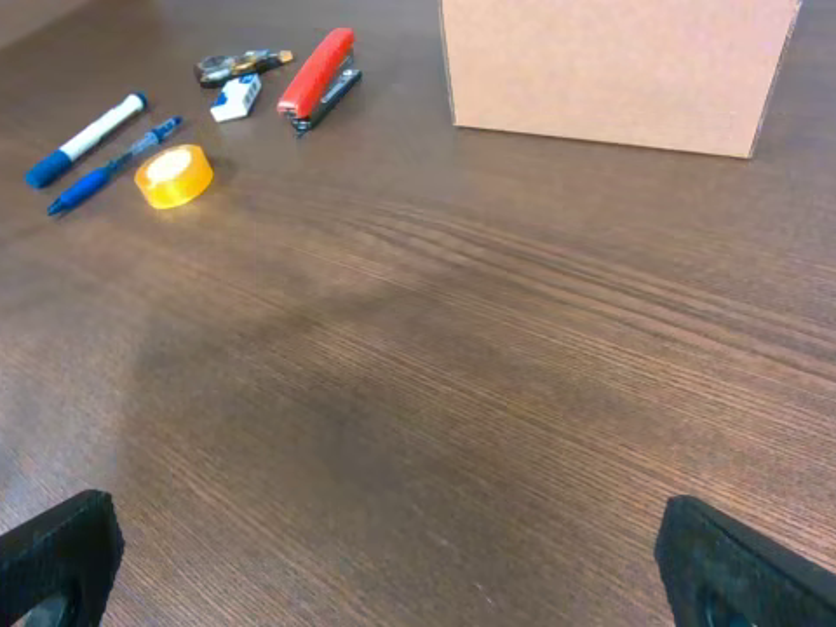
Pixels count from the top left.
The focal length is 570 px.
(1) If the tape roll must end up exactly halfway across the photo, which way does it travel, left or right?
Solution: Right
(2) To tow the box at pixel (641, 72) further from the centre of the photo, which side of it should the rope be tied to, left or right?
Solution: Right
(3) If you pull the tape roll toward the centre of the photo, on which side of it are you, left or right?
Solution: Right
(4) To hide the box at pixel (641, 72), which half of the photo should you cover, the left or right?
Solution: Right
